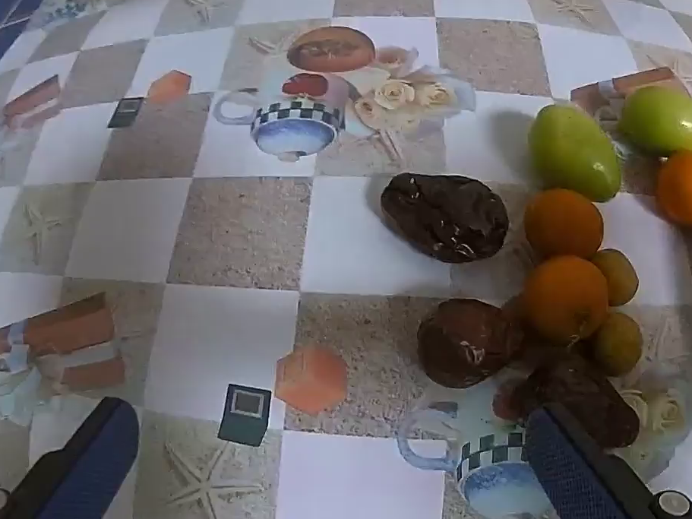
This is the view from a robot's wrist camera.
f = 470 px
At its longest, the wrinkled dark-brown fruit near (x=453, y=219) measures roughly 5 cm.
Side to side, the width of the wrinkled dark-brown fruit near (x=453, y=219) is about 4 cm.
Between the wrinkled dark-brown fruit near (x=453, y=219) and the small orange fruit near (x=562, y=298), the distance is 6 cm.
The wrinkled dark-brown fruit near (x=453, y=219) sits 19 cm from the camera.
